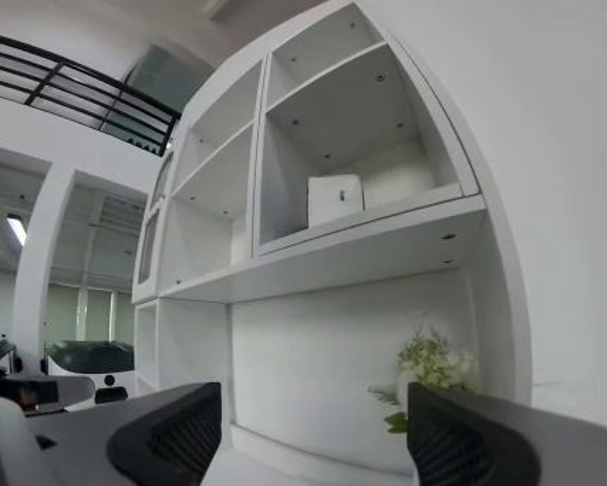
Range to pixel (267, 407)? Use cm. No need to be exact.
50 centimetres
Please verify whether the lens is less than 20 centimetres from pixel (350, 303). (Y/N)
N
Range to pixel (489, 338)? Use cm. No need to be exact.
20 centimetres
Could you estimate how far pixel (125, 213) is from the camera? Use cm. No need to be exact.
225 centimetres
